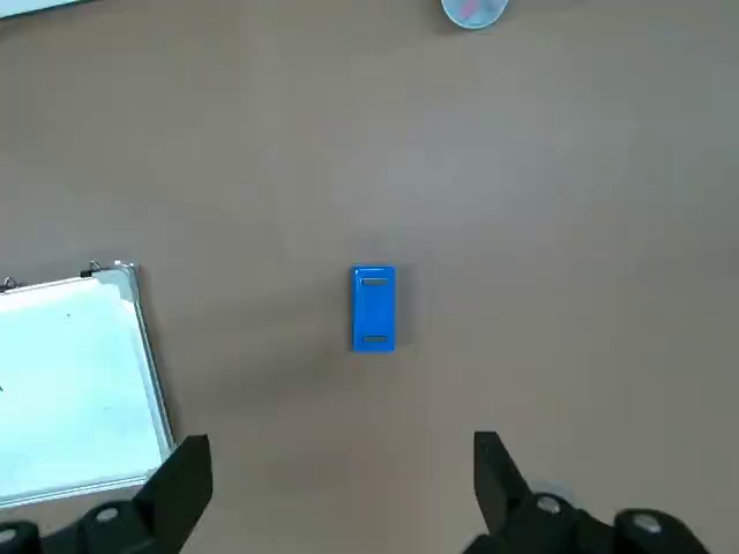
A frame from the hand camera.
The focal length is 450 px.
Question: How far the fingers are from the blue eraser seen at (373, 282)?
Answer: 0.399 meters

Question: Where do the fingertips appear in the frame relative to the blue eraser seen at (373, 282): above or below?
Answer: below

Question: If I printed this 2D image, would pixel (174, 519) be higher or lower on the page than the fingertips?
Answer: lower

